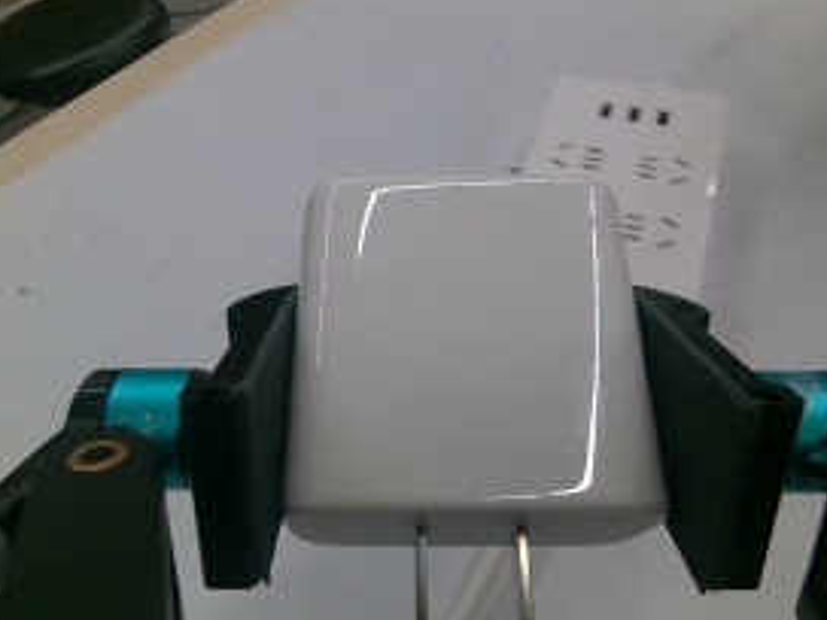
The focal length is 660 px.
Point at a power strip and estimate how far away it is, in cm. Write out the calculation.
Position in the image: (630, 156)
Endpoints: (521, 165), (713, 197)
Apparent span = sqrt((713 - 521)**2 + (197 - 165)**2) = 195 px
Real span ~ 8.6 cm
Depth = focal length * real span / apparent span = 660 * 8.6 / 195 = 29.1 cm
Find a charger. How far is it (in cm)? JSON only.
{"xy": [463, 357], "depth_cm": 9.4}
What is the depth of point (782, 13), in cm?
43.4
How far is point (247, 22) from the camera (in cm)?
51.1
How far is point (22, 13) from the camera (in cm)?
110.8
